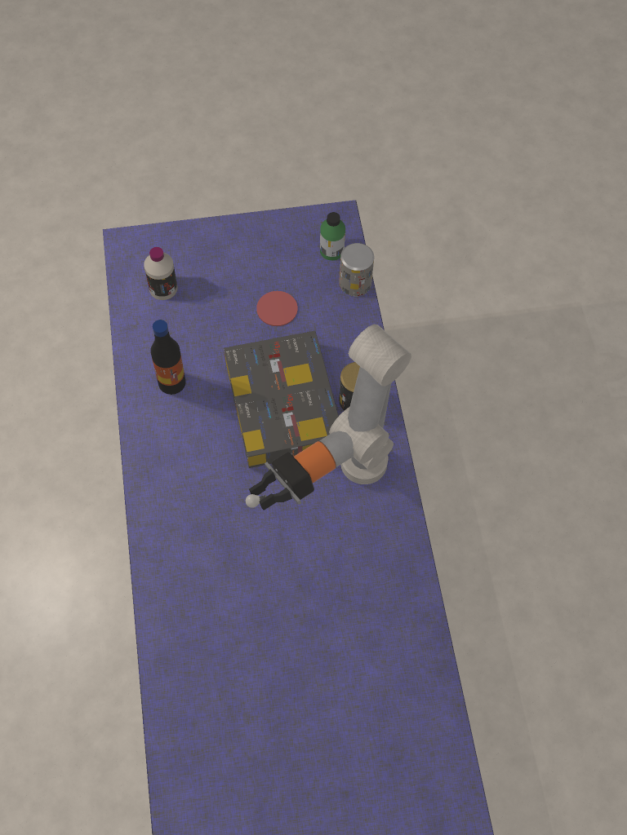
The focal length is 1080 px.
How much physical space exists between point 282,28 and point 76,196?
3.202 feet

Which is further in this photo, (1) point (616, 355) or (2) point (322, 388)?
(1) point (616, 355)

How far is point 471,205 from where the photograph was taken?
3.400 meters

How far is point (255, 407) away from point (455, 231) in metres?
1.353

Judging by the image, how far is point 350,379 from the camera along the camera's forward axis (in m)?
2.233

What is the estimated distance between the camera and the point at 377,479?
2240 mm

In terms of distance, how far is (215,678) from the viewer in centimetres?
205.7

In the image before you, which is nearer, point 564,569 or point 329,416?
point 329,416

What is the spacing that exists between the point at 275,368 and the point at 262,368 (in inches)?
1.10

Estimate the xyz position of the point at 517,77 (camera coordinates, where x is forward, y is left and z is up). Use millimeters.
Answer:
(3651, -689, 1151)

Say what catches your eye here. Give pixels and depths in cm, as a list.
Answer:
- box (280,395): 227.3 cm
- bottle (332,236): 242.5 cm

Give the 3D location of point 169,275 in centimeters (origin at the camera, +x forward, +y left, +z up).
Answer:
(237.8, 31.8, 31.4)

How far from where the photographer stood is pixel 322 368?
7.558 ft

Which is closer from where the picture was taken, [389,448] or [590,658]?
[389,448]

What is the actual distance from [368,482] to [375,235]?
1.315 metres

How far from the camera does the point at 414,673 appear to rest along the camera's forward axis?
81.37 inches

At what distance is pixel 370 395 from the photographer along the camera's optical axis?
6.193ft

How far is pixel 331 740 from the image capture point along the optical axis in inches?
79.02
